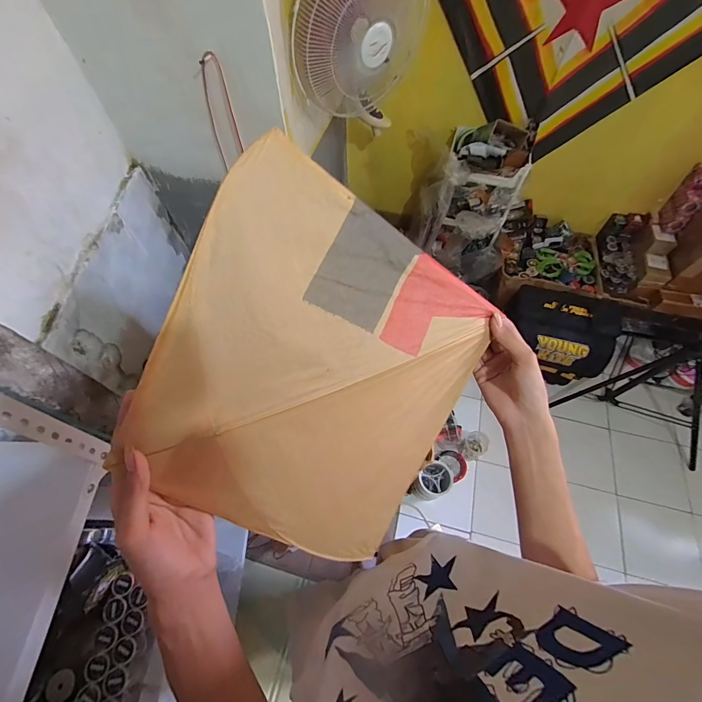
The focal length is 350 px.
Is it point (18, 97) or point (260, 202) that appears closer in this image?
point (260, 202)

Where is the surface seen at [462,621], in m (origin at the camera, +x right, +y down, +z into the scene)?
(0.111, 0.269, 0.345)

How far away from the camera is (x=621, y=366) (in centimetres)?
168.3

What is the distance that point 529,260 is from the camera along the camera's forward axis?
5.528ft

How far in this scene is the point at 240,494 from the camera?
1.067ft

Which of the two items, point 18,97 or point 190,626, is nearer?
point 190,626

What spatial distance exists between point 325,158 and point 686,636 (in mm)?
1660

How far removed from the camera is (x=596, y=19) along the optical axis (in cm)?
113.8

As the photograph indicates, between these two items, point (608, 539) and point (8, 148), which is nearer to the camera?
point (8, 148)

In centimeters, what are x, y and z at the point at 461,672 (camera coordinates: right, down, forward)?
(8.8, 25.6, 27.6)

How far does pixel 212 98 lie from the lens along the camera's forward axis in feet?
3.25

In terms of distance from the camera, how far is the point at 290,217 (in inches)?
11.16

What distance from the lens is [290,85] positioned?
1.00 metres

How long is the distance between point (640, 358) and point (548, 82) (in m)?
1.31

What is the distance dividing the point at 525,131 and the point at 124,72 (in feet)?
4.47

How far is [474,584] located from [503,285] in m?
1.51

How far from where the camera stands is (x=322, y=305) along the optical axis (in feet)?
1.04

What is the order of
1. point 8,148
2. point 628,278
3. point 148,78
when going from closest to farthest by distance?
point 8,148 < point 148,78 < point 628,278

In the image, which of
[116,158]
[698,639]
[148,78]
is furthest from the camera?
[116,158]

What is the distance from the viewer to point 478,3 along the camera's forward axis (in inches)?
46.48

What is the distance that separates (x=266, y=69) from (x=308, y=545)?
1089 mm

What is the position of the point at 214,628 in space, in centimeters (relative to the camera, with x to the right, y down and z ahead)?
(-12.2, 24.8, 31.0)

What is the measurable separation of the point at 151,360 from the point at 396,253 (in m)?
0.24
